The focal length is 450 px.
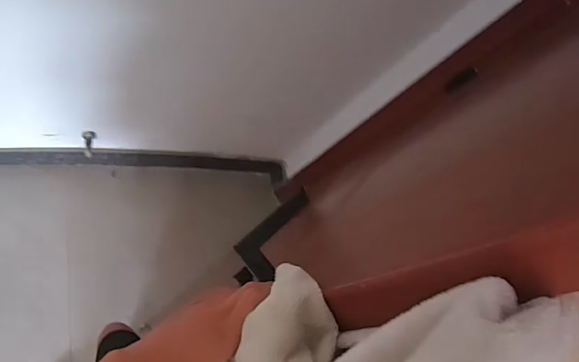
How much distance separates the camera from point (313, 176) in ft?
4.99

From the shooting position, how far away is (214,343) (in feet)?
1.17

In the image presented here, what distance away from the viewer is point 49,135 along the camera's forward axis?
122.8 centimetres

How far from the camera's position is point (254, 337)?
33.8cm

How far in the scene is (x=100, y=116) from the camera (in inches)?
50.24

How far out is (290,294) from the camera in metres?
0.35

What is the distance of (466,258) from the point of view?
0.25 m
